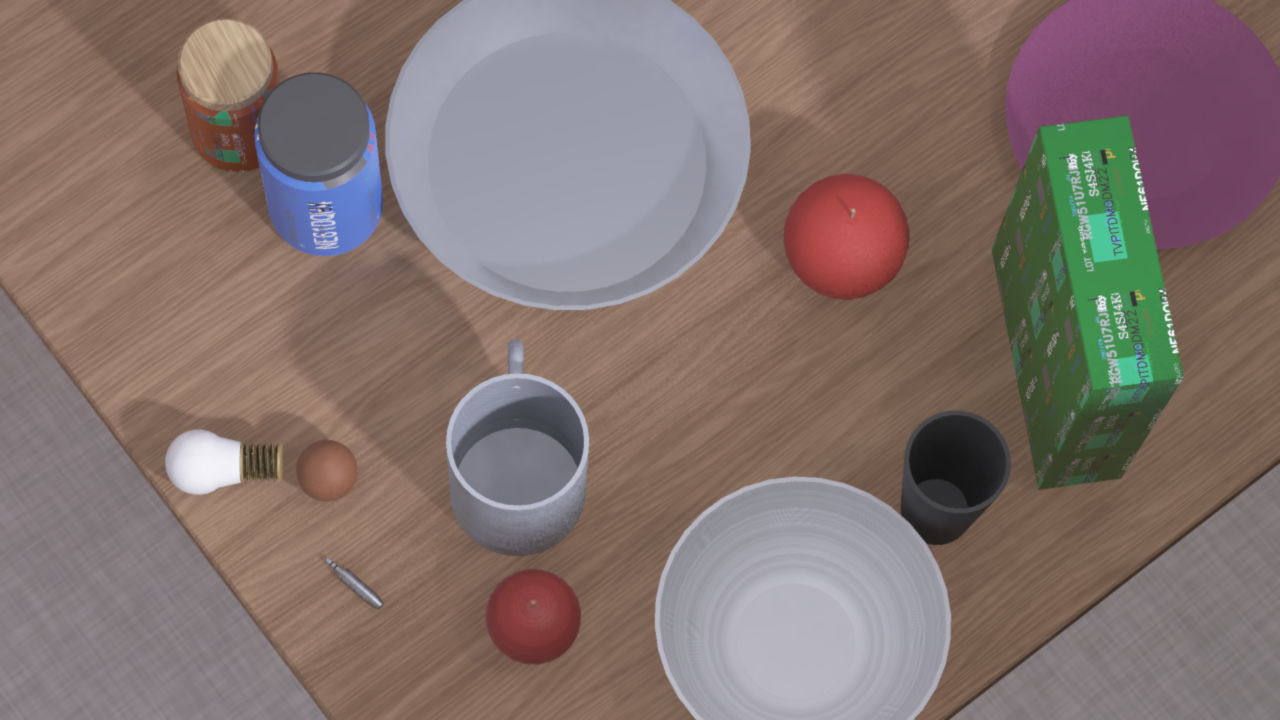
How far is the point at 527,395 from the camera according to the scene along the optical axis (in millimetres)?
2094

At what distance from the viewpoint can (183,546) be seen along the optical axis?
2894 mm

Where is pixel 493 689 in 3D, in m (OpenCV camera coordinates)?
(-0.093, 0.209, 2.111)

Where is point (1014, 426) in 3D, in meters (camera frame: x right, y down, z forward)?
(0.245, 0.044, 2.178)

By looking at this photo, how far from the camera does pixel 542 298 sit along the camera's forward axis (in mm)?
2162

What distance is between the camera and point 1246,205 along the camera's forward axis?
7.257ft

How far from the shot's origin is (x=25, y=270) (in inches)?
86.14

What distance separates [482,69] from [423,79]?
0.05 metres

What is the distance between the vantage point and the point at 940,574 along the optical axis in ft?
6.82

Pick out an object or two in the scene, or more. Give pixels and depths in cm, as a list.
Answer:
- plug (357, 585): 212.0 cm
- plate (1170, 98): 225.0 cm

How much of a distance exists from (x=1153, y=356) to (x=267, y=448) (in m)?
0.57

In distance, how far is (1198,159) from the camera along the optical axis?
2.24 metres

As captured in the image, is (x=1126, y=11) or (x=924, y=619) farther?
(x=1126, y=11)

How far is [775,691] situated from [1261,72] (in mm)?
540

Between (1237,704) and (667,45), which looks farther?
(1237,704)

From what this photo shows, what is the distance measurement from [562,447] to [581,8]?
0.995ft

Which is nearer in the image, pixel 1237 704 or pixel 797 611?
pixel 797 611

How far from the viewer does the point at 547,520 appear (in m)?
2.07
